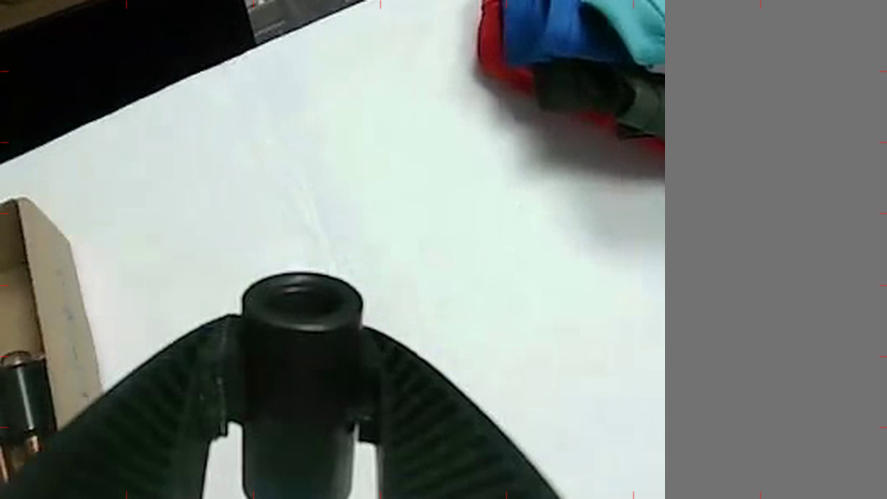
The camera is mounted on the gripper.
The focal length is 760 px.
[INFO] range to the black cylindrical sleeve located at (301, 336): 12.5 centimetres
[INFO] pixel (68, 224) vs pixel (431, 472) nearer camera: pixel (431, 472)
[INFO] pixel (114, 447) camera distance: 10.1 centimetres
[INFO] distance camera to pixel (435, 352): 36.2 centimetres
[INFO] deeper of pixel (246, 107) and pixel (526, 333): pixel (246, 107)
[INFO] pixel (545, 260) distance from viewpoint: 37.3 centimetres
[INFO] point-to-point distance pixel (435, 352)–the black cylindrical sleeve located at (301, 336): 24.5 centimetres
